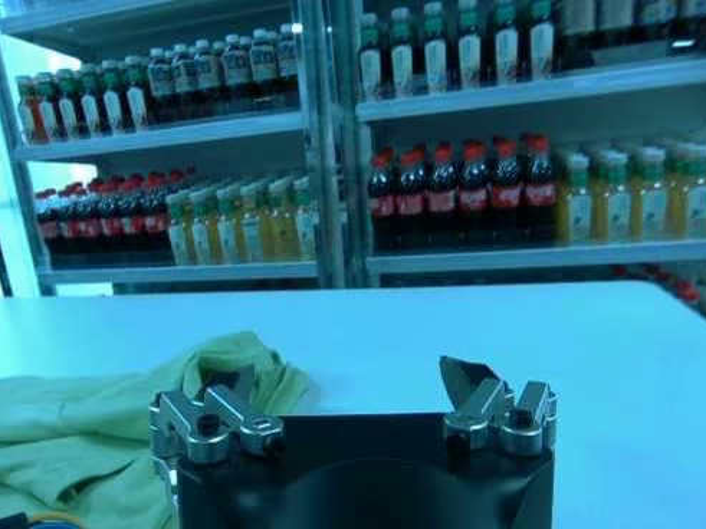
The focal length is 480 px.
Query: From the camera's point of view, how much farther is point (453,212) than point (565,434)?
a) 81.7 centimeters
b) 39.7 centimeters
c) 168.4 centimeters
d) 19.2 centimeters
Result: b) 39.7 centimeters
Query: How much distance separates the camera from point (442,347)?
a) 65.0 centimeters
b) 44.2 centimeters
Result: b) 44.2 centimeters
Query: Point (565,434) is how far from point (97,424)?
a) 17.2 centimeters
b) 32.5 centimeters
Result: b) 32.5 centimeters
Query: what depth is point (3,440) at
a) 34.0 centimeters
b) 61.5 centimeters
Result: a) 34.0 centimeters
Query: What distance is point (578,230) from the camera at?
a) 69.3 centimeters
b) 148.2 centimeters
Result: a) 69.3 centimeters
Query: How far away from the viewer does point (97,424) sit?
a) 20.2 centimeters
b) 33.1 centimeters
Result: b) 33.1 centimeters
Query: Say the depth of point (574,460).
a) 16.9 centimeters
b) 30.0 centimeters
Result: b) 30.0 centimeters
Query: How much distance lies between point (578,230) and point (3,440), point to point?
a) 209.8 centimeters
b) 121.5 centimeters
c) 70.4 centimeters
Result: c) 70.4 centimeters
